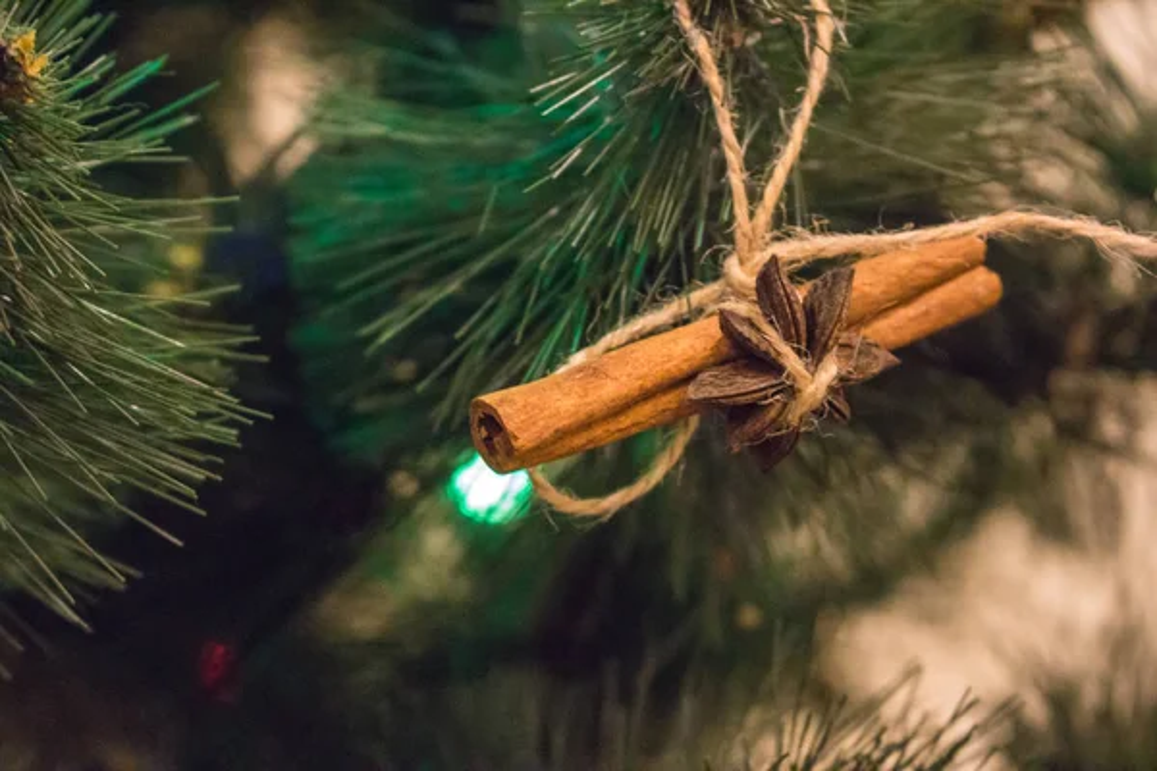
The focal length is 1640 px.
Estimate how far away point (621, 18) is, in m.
0.249
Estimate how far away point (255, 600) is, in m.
0.288
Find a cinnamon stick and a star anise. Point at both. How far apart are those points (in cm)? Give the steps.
Cinnamon stick: at (702, 345), depth ~ 23.2 cm
Star anise: at (766, 372), depth ~ 22.5 cm
Difference across the image ~ 0.9 cm
Depth difference = 23.2 - 22.5 = 0.7 cm
Distance = sqrt(difference across the image**2 + depth difference**2) = sqrt(0.9**2 + 0.7**2) = 1.1 cm
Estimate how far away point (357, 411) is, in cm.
28.6
